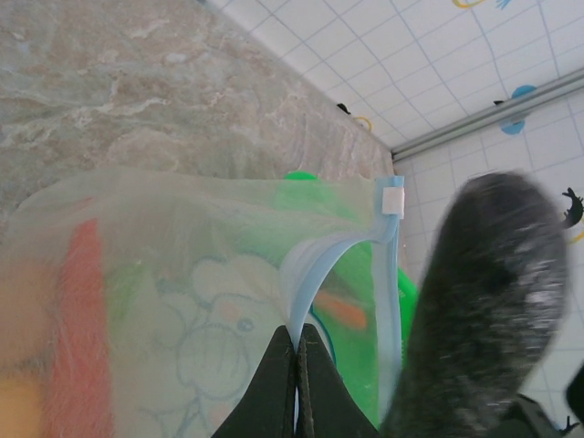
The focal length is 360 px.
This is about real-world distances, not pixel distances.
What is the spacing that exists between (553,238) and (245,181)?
0.40 metres

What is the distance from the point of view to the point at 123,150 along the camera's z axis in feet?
1.20

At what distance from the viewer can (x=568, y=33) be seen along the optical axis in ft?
2.10

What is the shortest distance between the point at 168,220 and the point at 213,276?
0.260ft

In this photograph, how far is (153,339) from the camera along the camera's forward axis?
298mm

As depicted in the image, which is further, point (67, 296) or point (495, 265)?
point (67, 296)

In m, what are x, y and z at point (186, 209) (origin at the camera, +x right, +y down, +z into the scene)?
(-0.104, -0.011, 0.358)

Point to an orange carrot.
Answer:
(343,310)

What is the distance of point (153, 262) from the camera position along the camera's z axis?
1.062 feet

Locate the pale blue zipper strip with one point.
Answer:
(310,274)

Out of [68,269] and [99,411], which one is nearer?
[99,411]

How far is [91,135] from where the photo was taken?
0.34 metres

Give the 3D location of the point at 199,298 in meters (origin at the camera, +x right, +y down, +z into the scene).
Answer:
(-0.079, 0.068, 0.310)

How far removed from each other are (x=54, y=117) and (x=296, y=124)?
37.8 cm

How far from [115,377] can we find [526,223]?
0.981ft

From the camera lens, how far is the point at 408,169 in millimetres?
958

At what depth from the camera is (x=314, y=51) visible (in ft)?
2.17

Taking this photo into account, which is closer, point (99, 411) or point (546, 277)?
point (546, 277)

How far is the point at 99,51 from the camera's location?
0.38m
